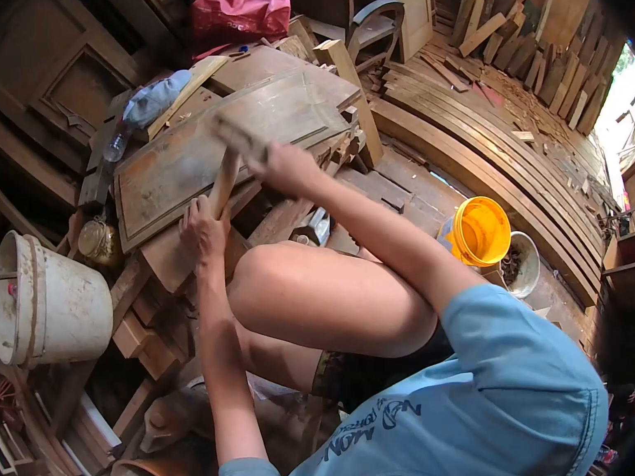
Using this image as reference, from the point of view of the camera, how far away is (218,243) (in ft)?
1.380

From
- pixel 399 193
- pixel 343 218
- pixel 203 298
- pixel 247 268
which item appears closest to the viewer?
pixel 247 268

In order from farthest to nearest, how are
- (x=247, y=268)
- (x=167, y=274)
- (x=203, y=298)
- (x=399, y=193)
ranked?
(x=399, y=193) > (x=167, y=274) > (x=203, y=298) > (x=247, y=268)

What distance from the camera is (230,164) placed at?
1.488ft

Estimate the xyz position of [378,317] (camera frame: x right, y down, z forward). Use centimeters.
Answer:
(6.8, 8.7, 26.6)

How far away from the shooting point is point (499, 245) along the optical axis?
0.852 meters

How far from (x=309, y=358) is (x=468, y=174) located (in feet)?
3.971

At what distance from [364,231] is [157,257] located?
1.364 ft

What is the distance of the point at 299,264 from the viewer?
256 millimetres

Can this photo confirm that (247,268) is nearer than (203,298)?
Yes

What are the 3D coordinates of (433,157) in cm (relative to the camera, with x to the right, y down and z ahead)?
(63.0, -42.9, 121.3)

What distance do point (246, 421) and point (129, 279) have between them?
43.6cm

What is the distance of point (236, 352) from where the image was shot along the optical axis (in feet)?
1.191

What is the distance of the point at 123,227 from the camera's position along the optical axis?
0.455 meters

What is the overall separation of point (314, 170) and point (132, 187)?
45.2 cm

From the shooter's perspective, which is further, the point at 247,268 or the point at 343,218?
the point at 343,218

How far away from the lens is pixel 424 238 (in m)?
0.303

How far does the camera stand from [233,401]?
0.990ft

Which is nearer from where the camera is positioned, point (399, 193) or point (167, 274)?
point (167, 274)

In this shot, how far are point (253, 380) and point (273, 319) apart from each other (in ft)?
3.023

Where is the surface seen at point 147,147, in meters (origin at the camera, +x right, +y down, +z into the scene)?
(-0.437, -0.242, 0.521)

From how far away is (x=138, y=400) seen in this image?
0.524m

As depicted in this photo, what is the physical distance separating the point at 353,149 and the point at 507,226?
687 millimetres
